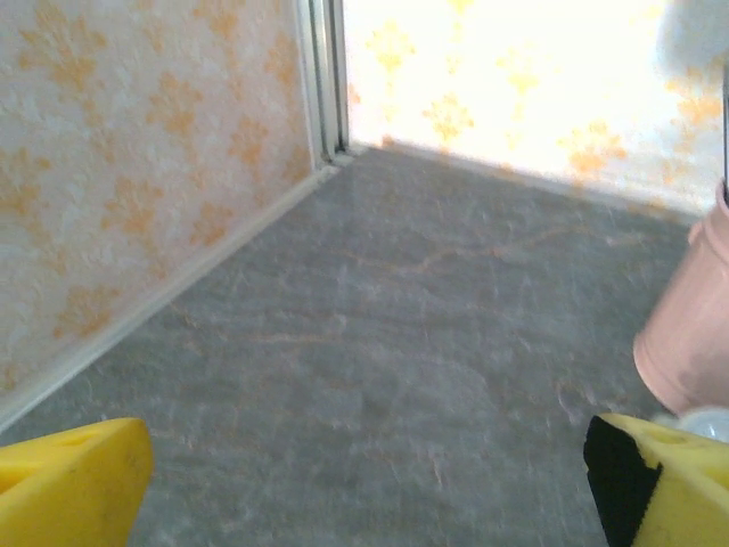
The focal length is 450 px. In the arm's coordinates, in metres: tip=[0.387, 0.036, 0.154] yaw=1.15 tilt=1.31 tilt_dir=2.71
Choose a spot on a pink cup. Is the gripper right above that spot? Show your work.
Pink cup: at (689, 319)
Spot straight below the gripper: below the image
Offset right in the image ~ 0.169 m
Offset up in the image ~ 0.110 m
Image right, in the arm's axes = (cos(yaw), sin(yaw)) = (cos(1.15), sin(1.15)) = (0.408, 0.913)
Image up, in the arm's axes = (-sin(yaw), cos(yaw)) = (-0.913, 0.408)
Move = offset right * image right + offset up * image up = 0.169 * (0.408, 0.913) + 0.110 * (-0.913, 0.408) = (-0.031, 0.199) m
Goal = tip + move = (0.387, 0.036) + (-0.031, 0.199) = (0.356, 0.235) m
Distance to move = sqrt((-0.031)**2 + 0.199**2) = 0.201 m
Lined up (within 0.02 m)? 0.201 >= 0.02, so no
